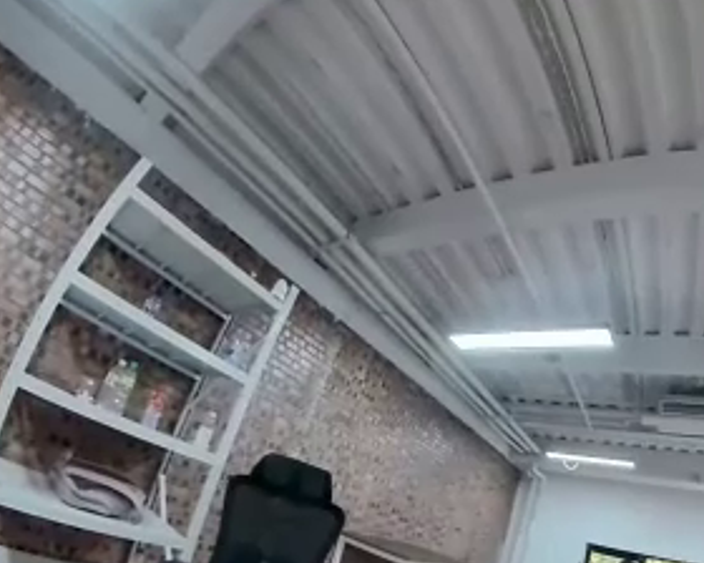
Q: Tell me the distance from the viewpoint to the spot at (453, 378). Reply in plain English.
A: Depth: 3.78 m.
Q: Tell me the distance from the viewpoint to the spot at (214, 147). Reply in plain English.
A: Depth: 2.35 m.
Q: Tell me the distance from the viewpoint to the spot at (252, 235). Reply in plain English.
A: Depth: 2.78 m.
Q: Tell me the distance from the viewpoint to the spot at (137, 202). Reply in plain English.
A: Depth: 1.64 m.
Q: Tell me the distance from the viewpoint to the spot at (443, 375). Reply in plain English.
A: Depth: 3.93 m.
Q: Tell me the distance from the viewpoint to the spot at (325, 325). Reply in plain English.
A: Depth: 3.09 m.
